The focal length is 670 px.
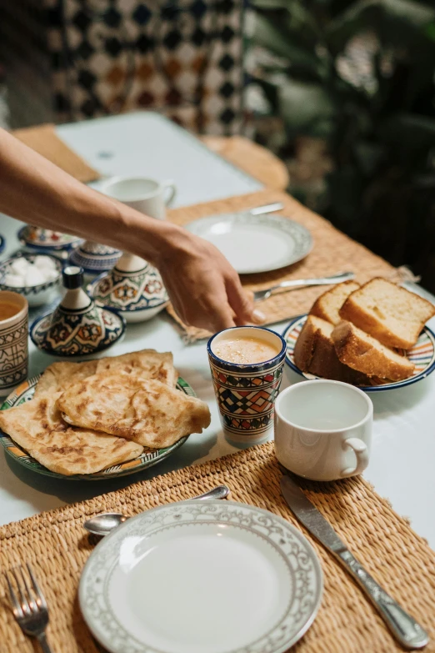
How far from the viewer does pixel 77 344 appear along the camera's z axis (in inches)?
47.2

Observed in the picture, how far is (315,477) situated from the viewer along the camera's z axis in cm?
88

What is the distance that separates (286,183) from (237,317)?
4.73 feet

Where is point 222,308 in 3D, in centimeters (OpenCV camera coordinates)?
(1, -3, 116)

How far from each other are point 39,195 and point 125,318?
12.6 inches

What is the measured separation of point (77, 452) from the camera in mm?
917

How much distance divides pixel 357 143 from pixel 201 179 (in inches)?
59.2

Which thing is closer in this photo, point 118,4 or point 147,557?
point 147,557

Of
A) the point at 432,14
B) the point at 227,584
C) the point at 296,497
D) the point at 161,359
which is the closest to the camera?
the point at 227,584

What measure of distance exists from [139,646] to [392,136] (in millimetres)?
2960

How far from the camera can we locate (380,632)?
69 centimetres

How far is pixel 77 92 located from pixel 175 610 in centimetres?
331

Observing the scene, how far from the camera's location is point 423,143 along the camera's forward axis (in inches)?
124

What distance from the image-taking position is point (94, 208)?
1.14 metres

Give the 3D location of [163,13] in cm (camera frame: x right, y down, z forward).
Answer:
(-28, -165, 357)

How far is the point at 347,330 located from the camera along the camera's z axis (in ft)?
3.54

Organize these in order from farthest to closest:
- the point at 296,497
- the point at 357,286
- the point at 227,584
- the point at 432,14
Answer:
the point at 432,14, the point at 357,286, the point at 296,497, the point at 227,584

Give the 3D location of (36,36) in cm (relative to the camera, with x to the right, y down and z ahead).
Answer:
(-96, -154, 358)

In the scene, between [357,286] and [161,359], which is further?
[357,286]

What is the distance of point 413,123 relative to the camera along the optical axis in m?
3.07

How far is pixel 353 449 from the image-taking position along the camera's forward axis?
0.84 metres

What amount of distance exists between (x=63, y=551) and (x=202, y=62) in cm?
345
